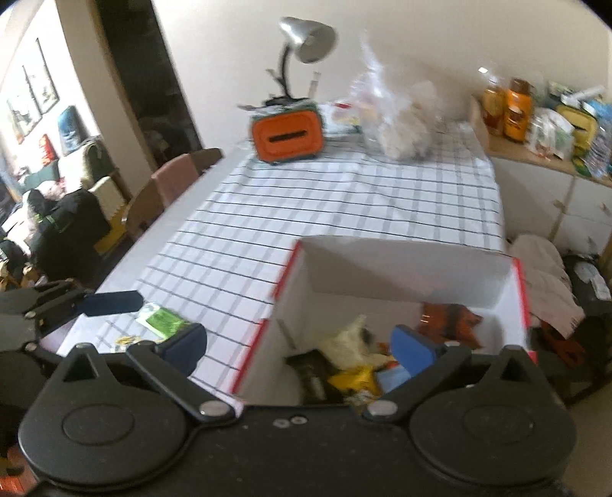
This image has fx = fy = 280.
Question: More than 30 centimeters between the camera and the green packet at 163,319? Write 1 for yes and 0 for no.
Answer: 1

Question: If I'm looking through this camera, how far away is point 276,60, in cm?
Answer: 90.9

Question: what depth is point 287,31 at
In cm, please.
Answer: 62.2

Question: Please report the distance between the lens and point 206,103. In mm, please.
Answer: 1164

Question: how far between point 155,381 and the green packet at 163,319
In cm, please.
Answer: 41.3

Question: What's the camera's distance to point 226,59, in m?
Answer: 0.960

